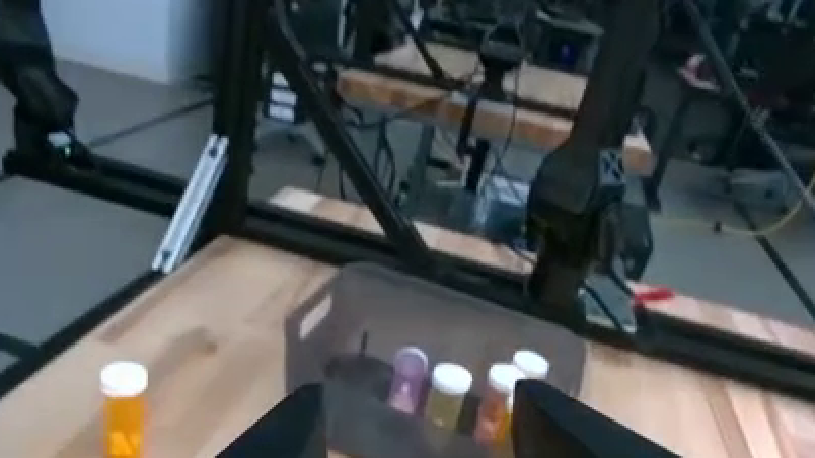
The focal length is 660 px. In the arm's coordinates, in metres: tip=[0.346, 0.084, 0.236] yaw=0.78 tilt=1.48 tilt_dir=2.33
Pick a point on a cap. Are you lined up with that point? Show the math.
Cap: at (530, 361)
Where the gripper would land, going straight down: below the image
Error right in the image ≈ 0.135 m
Error up in the image ≈ 0.318 m
Image right, in the arm's axes = (cos(yaw), sin(yaw)) = (cos(0.78), sin(0.78)) = (0.711, 0.703)
Image up, in the arm's axes = (-sin(yaw), cos(yaw)) = (-0.703, 0.711)
Move = error right · image right + error up · image up = 0.135 · (0.711, 0.703) + 0.318 · (-0.703, 0.711) = (-0.128, 0.321) m
Target = tip + move = (0.346, 0.084) + (-0.128, 0.321) = (0.218, 0.405) m
Distance to move = √((-0.128)² + 0.321²) = 0.346 m
Lined up (within 0.02 m)? 0.346 ≥ 0.02, so no
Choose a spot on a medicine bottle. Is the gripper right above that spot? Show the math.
Medicine bottle: at (124, 377)
Where the gripper would land, going straight down: below the image
Error right in the image ≈ -0.125 m
Error up in the image ≈ 0.239 m
Image right, in the arm's axes = (cos(yaw), sin(yaw)) = (cos(0.78), sin(0.78)) = (0.711, 0.703)
Image up, in the arm's axes = (-sin(yaw), cos(yaw)) = (-0.703, 0.711)
Move = error right · image right + error up · image up = -0.125 · (0.711, 0.703) + 0.239 · (-0.703, 0.711) = (-0.257, 0.082) m
Target = tip + move = (0.346, 0.084) + (-0.257, 0.082) = (0.089, 0.166) m
Distance to move = √((-0.257)² + 0.082²) = 0.270 m
Lined up (within 0.02 m)? 0.270 ≥ 0.02, so no
